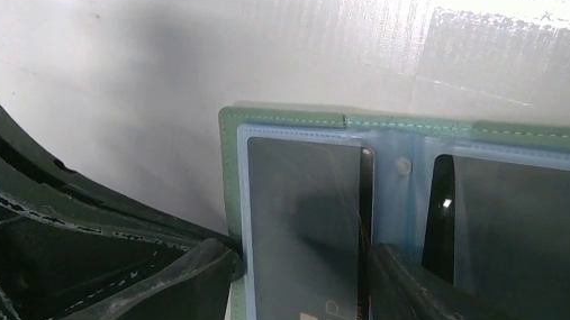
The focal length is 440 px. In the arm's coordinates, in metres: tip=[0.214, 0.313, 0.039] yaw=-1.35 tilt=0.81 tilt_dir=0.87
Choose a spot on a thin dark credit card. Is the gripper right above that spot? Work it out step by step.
Thin dark credit card: pixel (311, 188)
Going straight down, the gripper lands at: (325, 235)
Error right in the picture ≈ -0.006 m
Error up in the picture ≈ 0.017 m
Picture right, in the arm's axes = (cos(yaw), sin(yaw)) = (cos(-1.35), sin(-1.35)) = (0.219, -0.976)
Picture up, in the arm's axes = (-sin(yaw), cos(yaw)) = (0.976, 0.219)
Move = error right × picture right + error up × picture up = -0.006 × (0.219, -0.976) + 0.017 × (0.976, 0.219) = (0.015, 0.010) m
Goal = tip + move = (0.214, 0.313) + (0.015, 0.010) = (0.229, 0.323) m
Distance to move = √(0.015² + 0.010²) = 0.018 m
Lined up (within 0.02 m)? 0.018 < 0.02, so yes
